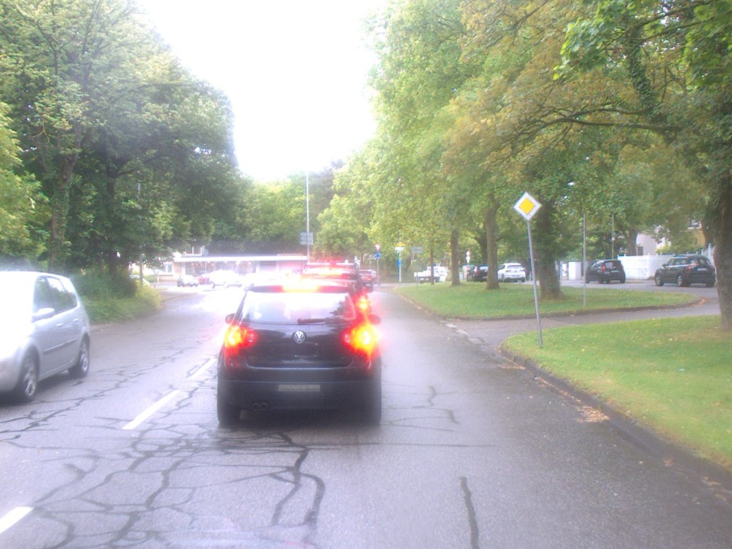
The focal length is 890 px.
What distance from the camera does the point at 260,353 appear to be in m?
8.74

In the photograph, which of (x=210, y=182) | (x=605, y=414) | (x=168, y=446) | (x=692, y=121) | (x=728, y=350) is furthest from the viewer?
(x=210, y=182)

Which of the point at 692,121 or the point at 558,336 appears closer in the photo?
the point at 692,121

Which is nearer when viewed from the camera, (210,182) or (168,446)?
(168,446)

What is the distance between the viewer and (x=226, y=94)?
39813 mm

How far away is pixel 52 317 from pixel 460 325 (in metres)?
16.2

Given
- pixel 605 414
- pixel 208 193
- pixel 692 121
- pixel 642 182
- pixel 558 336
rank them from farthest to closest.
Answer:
pixel 208 193
pixel 642 182
pixel 558 336
pixel 692 121
pixel 605 414

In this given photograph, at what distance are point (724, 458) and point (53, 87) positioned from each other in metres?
26.3

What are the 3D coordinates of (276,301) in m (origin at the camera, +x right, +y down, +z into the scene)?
(-0.93, 0.27, 9.22)

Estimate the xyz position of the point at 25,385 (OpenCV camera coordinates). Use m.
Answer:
(-4.34, 1.34, 11.32)

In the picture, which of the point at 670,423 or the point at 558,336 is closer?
the point at 670,423

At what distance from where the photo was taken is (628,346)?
55.3 ft

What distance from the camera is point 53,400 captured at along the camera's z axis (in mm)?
11438

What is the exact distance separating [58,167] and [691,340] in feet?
78.9

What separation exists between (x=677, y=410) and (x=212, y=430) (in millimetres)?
4951

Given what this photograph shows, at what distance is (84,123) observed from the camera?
28.9 metres

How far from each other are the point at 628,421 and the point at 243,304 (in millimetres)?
4390

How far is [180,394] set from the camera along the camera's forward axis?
11.6m

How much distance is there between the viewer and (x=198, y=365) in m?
15.3

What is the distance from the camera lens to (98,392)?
1190 centimetres

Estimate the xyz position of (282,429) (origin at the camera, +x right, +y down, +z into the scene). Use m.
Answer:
(-0.86, 1.52, 9.15)

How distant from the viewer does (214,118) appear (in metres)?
34.8

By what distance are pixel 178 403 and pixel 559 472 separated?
5392 millimetres
